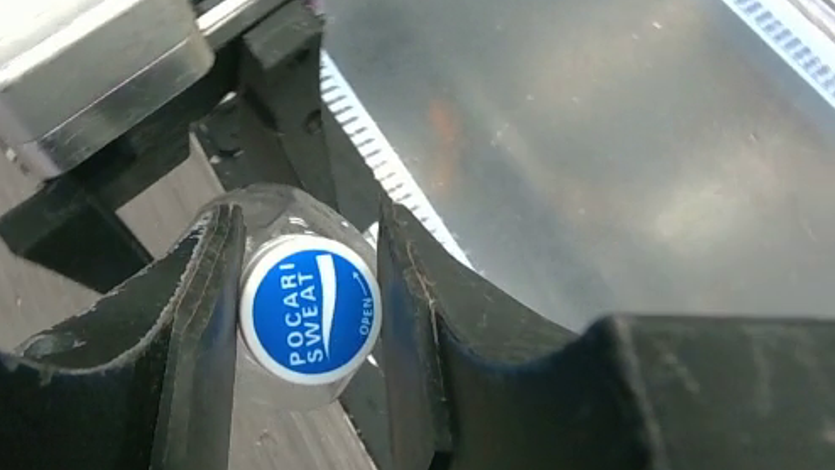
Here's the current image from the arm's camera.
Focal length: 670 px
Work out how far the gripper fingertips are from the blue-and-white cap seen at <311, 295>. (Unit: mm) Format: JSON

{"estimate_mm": 44}

